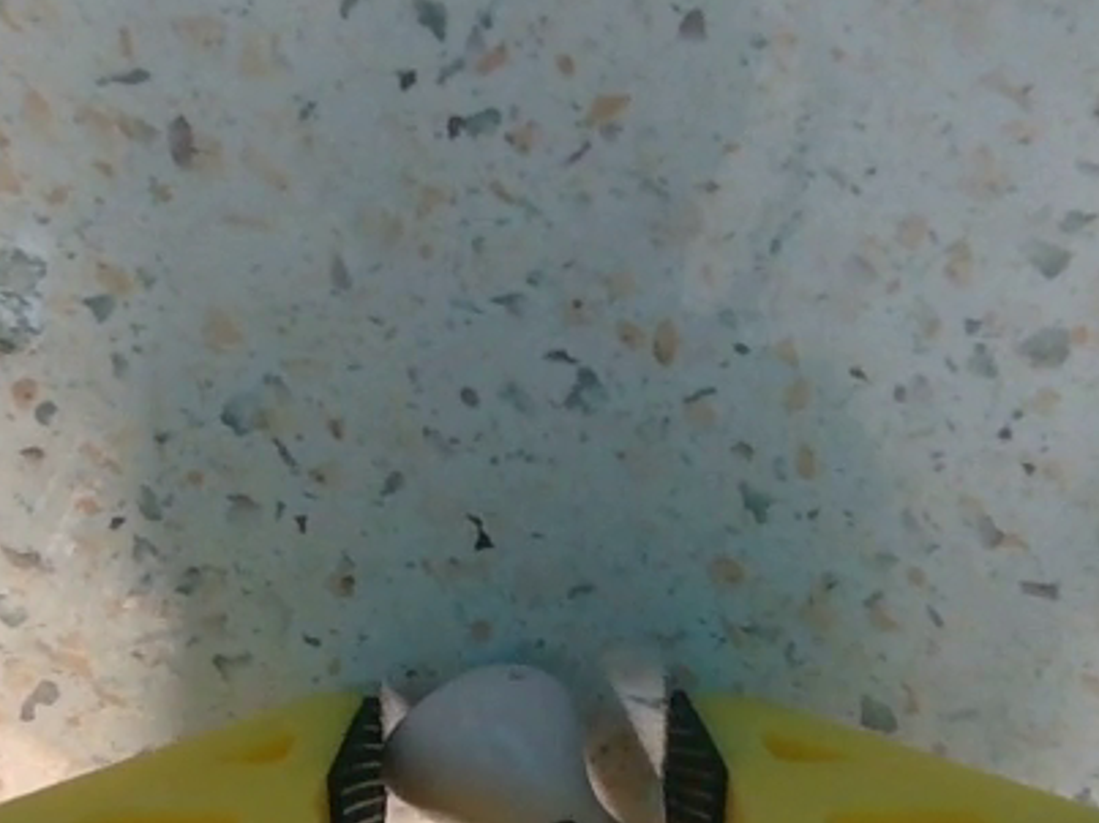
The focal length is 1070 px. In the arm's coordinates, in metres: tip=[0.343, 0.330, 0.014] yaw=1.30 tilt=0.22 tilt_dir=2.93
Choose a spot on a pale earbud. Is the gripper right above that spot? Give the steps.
Pale earbud: at (489, 753)
Going straight down, the gripper lands at: (524, 745)
Error right in the picture ≈ -0.002 m
Error up in the picture ≈ 0.004 m
Picture right, in the arm's axes = (cos(yaw), sin(yaw)) = (cos(1.30), sin(1.30)) = (0.267, 0.964)
Picture up, in the arm's axes = (-sin(yaw), cos(yaw)) = (-0.964, 0.267)
Move = error right * picture right + error up * picture up = -0.002 * (0.267, 0.964) + 0.004 * (-0.964, 0.267) = (-0.004, -0.001) m
Goal = tip + move = (0.343, 0.330) + (-0.004, -0.001) = (0.339, 0.329) m
Distance to move = sqrt((-0.004)^2 + (-0.001)^2) = 0.004 m
Lined up (within 0.02 m)? 0.004 < 0.02, so yes
